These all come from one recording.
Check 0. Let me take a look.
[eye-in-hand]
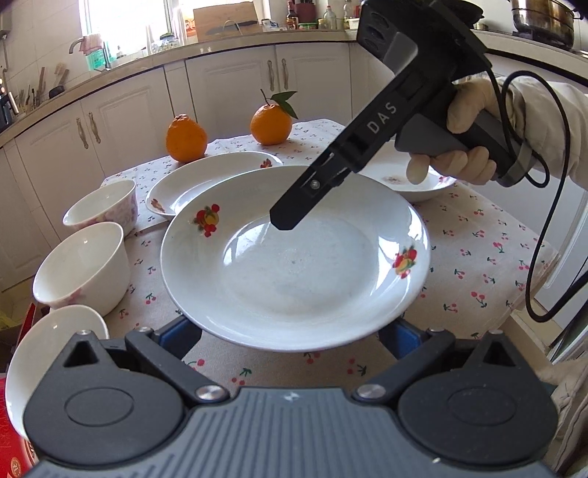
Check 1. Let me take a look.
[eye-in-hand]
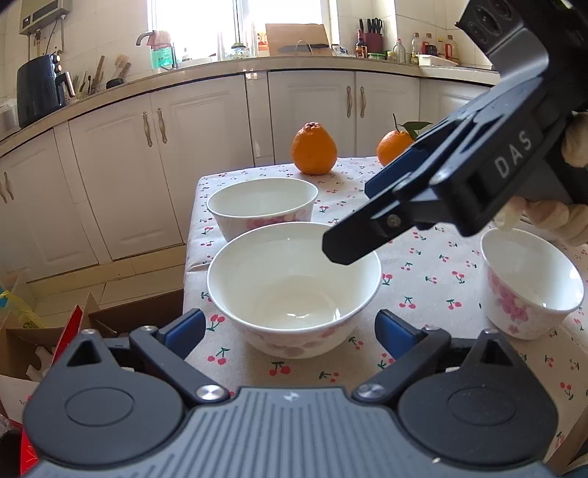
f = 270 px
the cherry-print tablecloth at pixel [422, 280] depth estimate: 23 centimeters.
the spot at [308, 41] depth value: 121 centimeters.
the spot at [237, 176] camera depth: 49 centimeters.
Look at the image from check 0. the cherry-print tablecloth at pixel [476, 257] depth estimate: 23 centimeters.
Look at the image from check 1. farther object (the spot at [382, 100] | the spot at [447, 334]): The spot at [382, 100].
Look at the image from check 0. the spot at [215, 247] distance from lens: 19 centimeters.
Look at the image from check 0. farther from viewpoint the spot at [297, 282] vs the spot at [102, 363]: The spot at [297, 282].
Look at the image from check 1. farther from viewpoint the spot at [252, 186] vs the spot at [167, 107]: The spot at [167, 107].
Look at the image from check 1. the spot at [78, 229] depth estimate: 97 centimeters.
